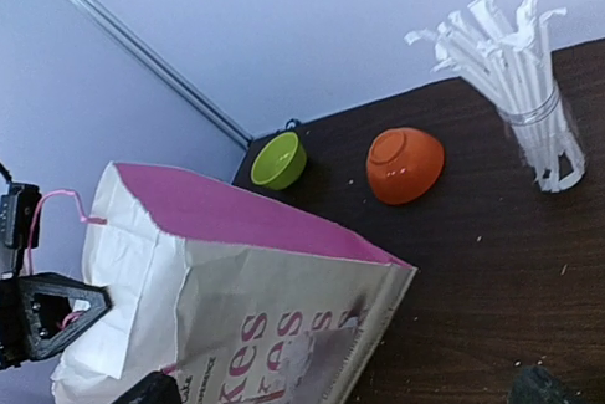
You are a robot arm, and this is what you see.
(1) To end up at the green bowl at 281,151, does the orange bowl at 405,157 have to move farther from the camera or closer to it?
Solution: Farther
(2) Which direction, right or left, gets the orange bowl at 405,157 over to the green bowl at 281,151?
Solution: Left
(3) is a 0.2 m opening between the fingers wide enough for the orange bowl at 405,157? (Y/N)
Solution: Y
